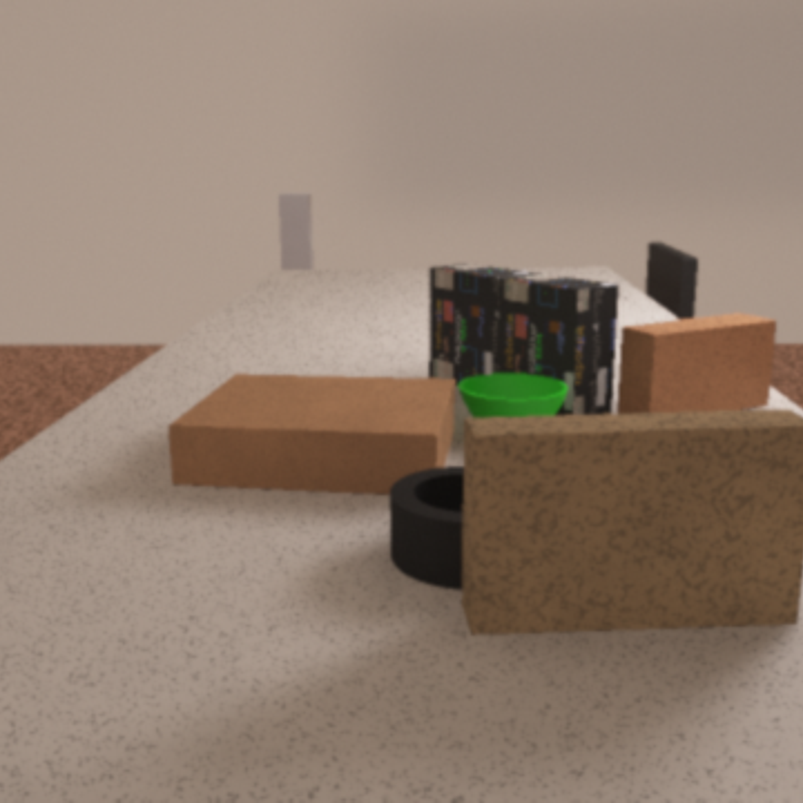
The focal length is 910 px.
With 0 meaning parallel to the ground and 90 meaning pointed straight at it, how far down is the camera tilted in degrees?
15
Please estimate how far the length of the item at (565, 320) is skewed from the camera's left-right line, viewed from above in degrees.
54
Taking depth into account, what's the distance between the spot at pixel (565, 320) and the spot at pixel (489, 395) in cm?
11
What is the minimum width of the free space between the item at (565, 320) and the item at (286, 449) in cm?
12
